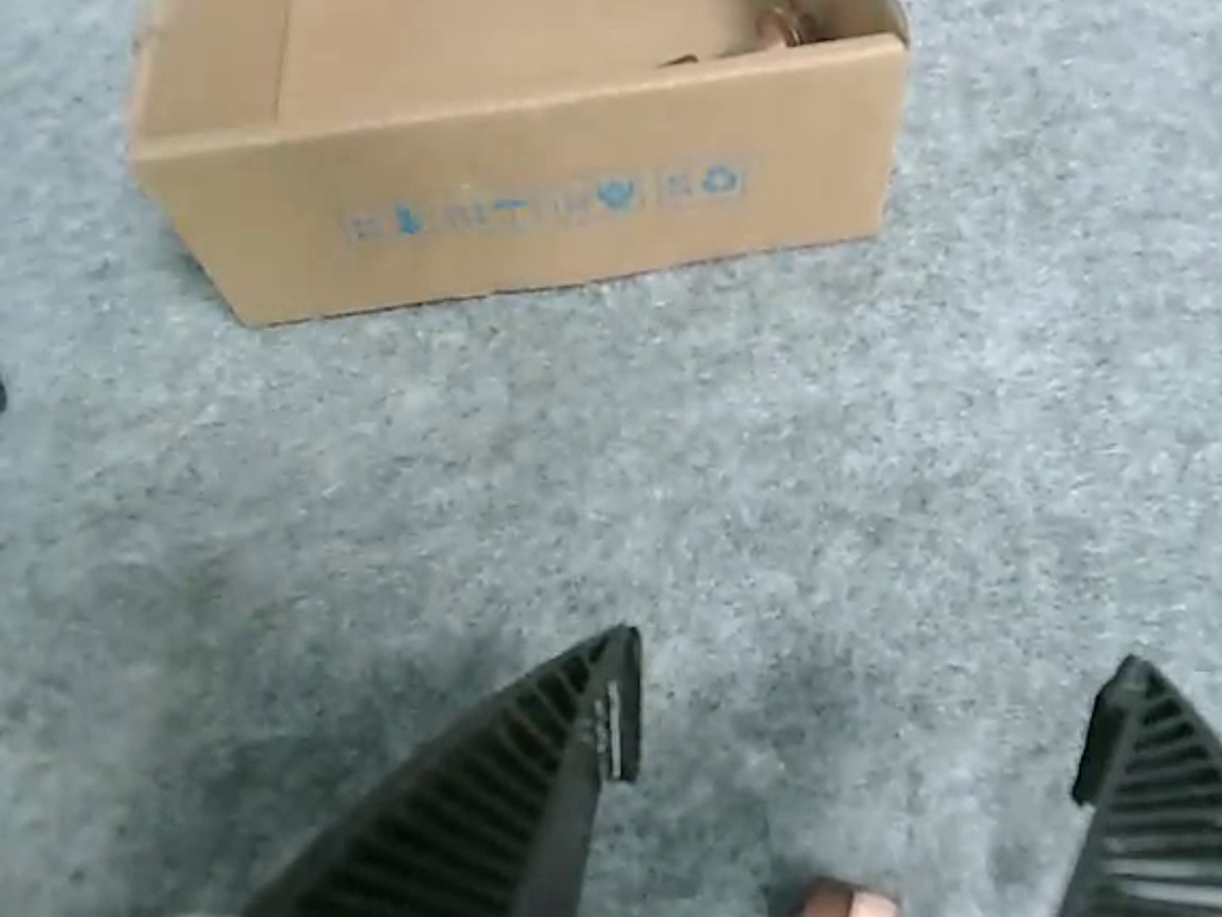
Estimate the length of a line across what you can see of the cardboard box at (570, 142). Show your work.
True span ≈ 15.3 cm
Edge pixels: (129, 142), (894, 142)
Apparent span = 894 - 129 = 765 px
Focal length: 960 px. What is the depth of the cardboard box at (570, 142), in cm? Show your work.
Distance from the camera = focal length * true span / apparent span = 960 * 15.3 / 765 = 19.2 cm
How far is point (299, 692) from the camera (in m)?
0.18
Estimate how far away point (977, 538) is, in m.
0.19
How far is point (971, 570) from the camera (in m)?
0.19
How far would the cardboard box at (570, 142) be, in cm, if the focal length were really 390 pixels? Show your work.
Distance from the camera = focal length * true span / apparent span = 390 * 15.3 / 765 = 7.8 cm
